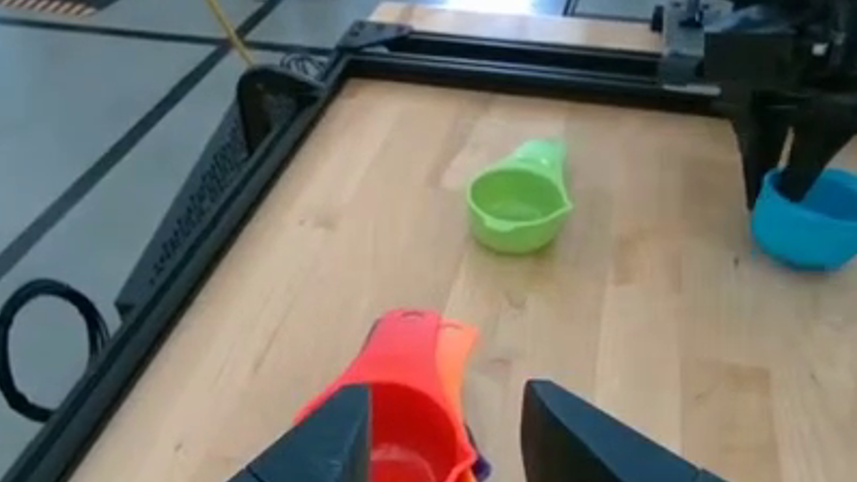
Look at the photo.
The off-center distance of the light blue cup from the gripper centerline is 251 mm right.
Relative to the camera, the light blue cup sits at a depth of 424 mm.
